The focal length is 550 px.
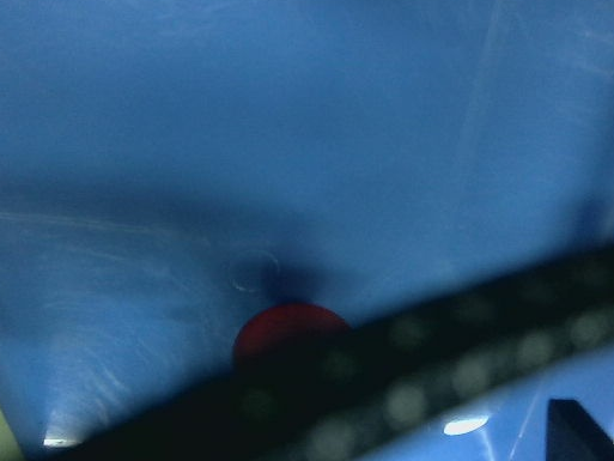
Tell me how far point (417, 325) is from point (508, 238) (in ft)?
0.262

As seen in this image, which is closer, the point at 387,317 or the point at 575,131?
the point at 387,317

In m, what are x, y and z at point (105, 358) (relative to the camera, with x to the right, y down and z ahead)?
(-0.065, 0.042, 0.185)

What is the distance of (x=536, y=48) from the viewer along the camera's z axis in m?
0.138

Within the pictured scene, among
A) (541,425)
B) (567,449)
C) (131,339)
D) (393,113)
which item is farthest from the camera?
(541,425)

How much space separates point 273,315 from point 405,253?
0.148 feet

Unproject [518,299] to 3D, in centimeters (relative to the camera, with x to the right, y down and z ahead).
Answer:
(4.2, 1.4, 10.9)

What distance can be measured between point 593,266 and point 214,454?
3.34 inches

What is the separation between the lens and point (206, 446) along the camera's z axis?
10.0cm

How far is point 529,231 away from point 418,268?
0.036 metres

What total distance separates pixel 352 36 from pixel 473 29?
3.0 cm

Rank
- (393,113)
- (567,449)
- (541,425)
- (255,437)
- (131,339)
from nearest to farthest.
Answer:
(255,437) → (567,449) → (393,113) → (131,339) → (541,425)

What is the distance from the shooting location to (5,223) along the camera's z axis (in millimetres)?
154

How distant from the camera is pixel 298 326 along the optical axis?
0.169 m

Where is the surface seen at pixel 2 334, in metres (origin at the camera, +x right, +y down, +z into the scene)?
(-0.094, 0.032, 0.176)

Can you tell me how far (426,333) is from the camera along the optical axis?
103 mm

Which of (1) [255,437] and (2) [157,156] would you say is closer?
(1) [255,437]

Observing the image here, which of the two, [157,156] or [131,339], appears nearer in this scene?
[157,156]

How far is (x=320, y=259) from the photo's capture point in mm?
169

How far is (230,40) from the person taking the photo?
5.22 inches

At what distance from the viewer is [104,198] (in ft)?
0.500

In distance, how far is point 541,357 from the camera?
0.374ft

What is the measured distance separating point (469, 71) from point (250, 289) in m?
0.091
